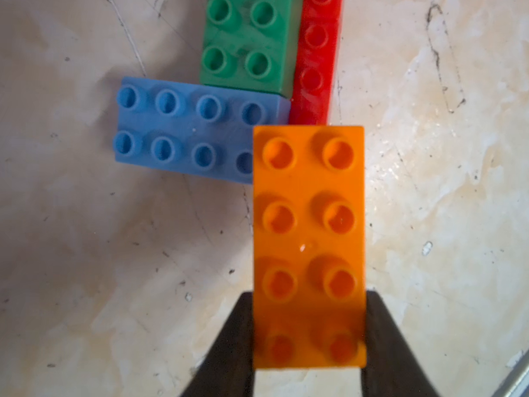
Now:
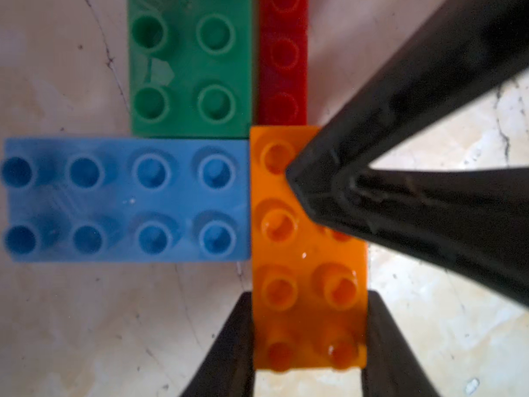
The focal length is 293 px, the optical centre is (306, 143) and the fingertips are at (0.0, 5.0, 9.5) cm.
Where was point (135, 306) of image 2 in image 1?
[150, 214]
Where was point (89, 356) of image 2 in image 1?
[109, 264]
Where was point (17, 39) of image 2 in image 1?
out of view
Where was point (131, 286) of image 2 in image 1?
[143, 196]
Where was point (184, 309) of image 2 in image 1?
[194, 212]
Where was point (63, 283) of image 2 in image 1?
[78, 199]
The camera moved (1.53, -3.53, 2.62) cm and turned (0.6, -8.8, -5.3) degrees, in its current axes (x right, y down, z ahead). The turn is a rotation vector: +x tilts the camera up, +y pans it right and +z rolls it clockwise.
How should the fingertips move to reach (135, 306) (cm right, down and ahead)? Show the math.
Same point in image 1: (150, 214)
Lens distortion: small
With the camera's turn undone = (150, 214) rotated by (-0.6, 8.8, 5.3) degrees = (198, 201)
Parallax in y = 201 - 306 = -105 px
Pixels from centre = 201 - 143 = 58 px
Depth = (focal length * move down - pixels from centre * move ahead) / parallax = (293 * (-3.53) - 58 * 2.62) / (-105) = (-1034.29 - 151.96) / (-105) = -1186.25 / (-105) = 11.3 cm
Right of the camera ≈ -6.7 cm
Down from the camera ≈ 6.0 cm
Offset = (right, down, depth) - fingertips = (-6.7, 6.0, 11.3) - (0.0, 5.0, 9.5) = (-6.7, 1.0, 1.8) cm
Would the fingertips close on that exact spot? no
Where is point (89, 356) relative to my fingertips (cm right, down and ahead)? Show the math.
Same point in image 1: (109, 264)
Lens distortion: small
With the camera's turn undone = (109, 264) rotated by (-0.6, 8.8, 5.3) degrees = (159, 242)
Parallax in y = 242 - 356 = -114 px
Pixels from centre = 242 - 143 = 99 px
Depth = (focal length * move down - pixels from centre * move ahead) / parallax = (293 * (-3.53) - 99 * 2.62) / (-114) = (-1034.29 - 259.38) / (-114) = -1293.67 / (-114) = 11.3 cm
Right of the camera ≈ -8.5 cm
Down from the camera ≈ 7.7 cm
Offset = (right, down, depth) - fingertips = (-8.5, 7.7, 11.3) - (0.0, 5.0, 9.5) = (-8.5, 2.7, 1.8) cm
Would the fingertips close on that exact spot? no
